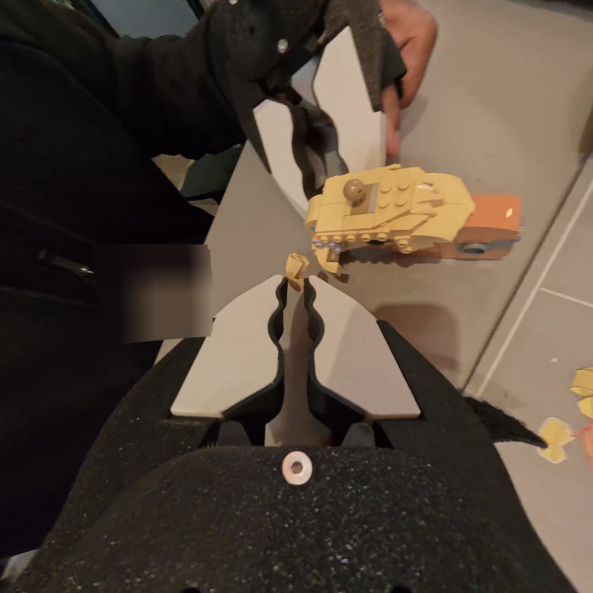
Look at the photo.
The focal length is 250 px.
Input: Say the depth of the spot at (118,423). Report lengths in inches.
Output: 2.4 inches
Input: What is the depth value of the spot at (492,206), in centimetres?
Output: 11.2 centimetres
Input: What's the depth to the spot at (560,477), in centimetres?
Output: 10.6 centimetres
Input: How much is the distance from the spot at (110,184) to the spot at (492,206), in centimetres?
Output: 29.2 centimetres
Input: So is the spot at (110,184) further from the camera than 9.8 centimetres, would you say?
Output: yes
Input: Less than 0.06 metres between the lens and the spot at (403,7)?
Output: no
